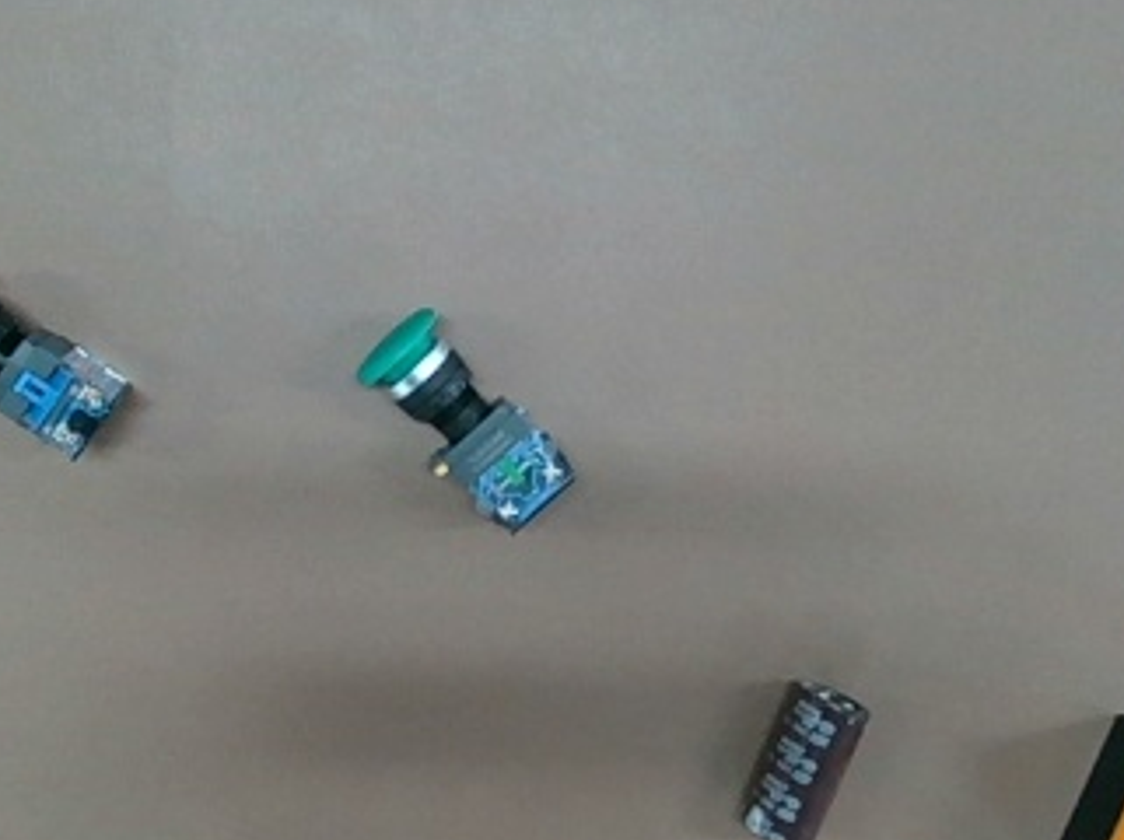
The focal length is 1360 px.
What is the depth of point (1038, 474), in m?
0.53
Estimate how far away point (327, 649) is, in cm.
54.3
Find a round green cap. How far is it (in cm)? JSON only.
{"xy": [414, 337], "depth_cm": 49.4}
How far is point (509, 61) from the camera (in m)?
0.50
